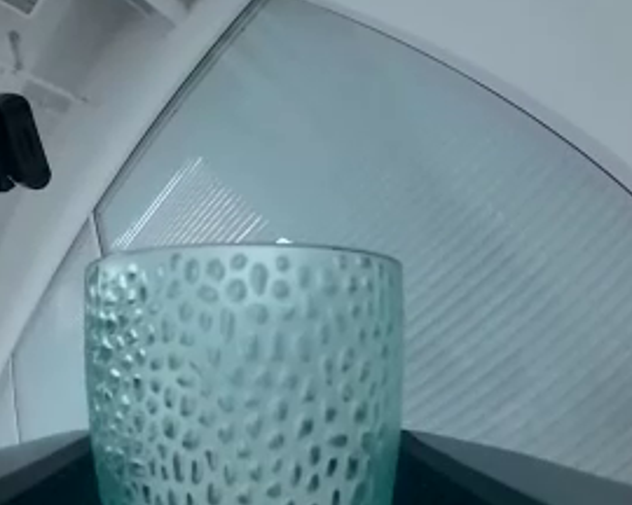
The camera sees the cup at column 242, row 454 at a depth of 55 mm.
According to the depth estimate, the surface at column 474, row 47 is 597 mm from the camera.
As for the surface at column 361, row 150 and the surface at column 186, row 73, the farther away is the surface at column 186, row 73.
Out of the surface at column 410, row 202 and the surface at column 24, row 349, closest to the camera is the surface at column 410, row 202.
